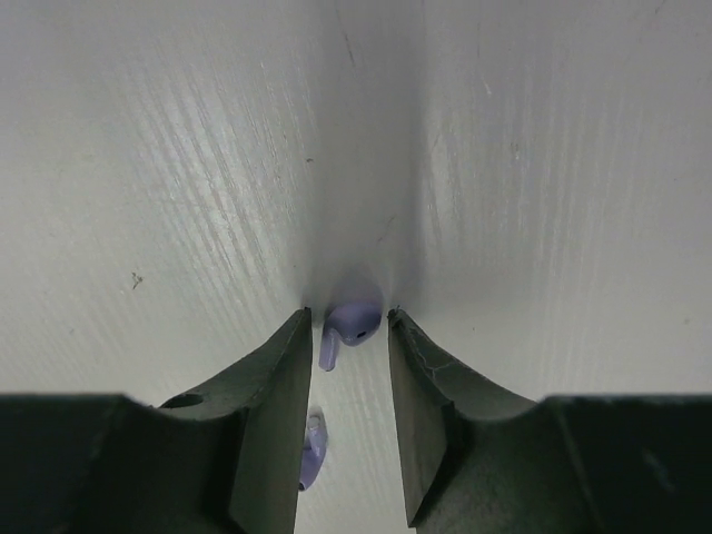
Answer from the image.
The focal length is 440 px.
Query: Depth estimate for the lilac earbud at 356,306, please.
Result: Somewhere near 147 millimeters.
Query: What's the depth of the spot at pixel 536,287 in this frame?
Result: Its depth is about 149 millimeters.
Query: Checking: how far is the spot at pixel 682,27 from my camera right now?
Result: Approximately 109 millimeters.
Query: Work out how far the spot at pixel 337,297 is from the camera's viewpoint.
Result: 148 millimeters or so.
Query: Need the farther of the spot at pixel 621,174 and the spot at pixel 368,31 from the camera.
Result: The spot at pixel 621,174 is further.
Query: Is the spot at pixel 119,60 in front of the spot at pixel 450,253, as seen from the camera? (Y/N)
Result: Y.
